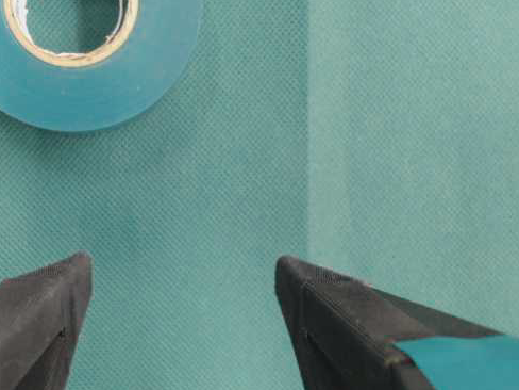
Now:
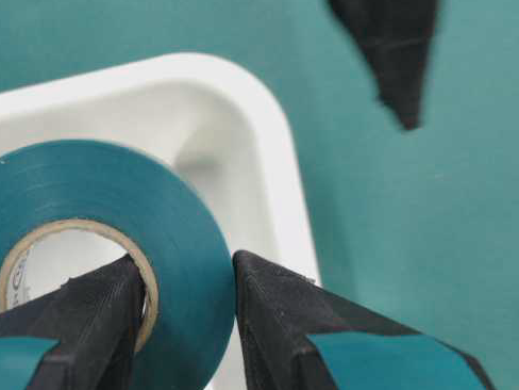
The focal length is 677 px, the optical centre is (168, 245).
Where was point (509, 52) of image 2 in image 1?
out of view
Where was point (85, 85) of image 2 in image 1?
out of view
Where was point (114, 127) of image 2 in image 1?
out of view
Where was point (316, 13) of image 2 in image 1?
out of view
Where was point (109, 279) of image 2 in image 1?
on the gripper
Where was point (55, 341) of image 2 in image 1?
on the gripper
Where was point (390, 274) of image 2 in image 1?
out of view
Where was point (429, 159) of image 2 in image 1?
out of view
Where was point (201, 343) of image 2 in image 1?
moved
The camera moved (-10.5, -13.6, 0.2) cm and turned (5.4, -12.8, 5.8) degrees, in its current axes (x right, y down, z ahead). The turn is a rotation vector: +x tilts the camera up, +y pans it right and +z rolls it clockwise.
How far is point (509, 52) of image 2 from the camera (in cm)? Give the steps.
Same point in image 1: out of view, so can't triangulate
Estimated depth ≈ 20.6 cm
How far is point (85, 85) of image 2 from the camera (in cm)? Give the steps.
Same point in image 1: out of view, so can't triangulate
Estimated depth ≈ 18.1 cm
